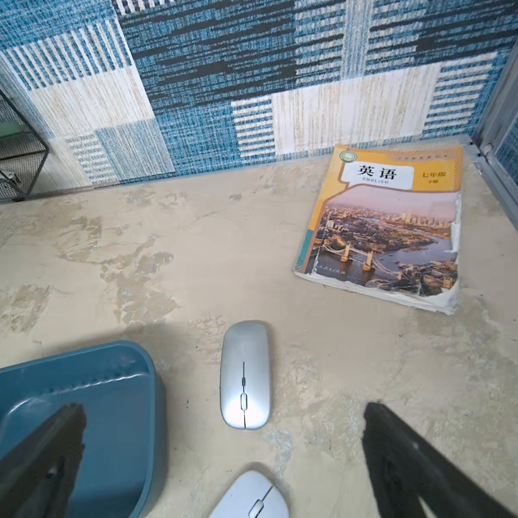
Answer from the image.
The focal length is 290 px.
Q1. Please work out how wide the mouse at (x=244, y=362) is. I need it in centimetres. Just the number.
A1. 5.7

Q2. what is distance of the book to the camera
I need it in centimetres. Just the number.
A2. 38.8

